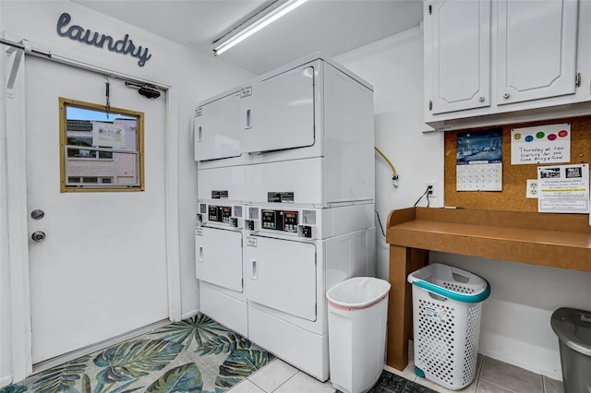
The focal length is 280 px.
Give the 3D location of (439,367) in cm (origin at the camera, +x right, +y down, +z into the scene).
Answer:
(94, 112, 182)

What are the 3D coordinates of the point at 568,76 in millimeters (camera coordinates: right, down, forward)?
(1468, -648, 1501)

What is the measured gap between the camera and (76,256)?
2.19 m

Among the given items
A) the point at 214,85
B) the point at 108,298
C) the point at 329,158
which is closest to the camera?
the point at 329,158

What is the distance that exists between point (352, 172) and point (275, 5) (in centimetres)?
136

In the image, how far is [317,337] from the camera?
1.85 meters

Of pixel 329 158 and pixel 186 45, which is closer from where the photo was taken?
pixel 329 158

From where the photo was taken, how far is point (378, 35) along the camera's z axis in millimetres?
2553

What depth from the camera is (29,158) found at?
6.48 feet

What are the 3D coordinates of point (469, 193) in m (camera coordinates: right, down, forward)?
(1.35, -0.03, 2.16)

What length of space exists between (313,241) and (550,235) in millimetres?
1415

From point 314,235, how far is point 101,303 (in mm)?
1910

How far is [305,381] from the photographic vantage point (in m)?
1.88

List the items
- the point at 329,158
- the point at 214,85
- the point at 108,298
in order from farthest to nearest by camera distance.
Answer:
the point at 214,85 > the point at 108,298 > the point at 329,158

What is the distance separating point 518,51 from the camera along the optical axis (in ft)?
5.35

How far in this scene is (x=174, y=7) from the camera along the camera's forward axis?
2154 mm

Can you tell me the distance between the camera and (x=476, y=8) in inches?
68.8

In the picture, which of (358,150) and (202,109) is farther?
(202,109)

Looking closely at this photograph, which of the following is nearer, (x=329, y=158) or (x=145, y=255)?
(x=329, y=158)

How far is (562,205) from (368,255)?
132cm

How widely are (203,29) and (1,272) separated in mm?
2356

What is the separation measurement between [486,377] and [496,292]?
582 mm

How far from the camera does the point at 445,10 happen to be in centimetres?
186
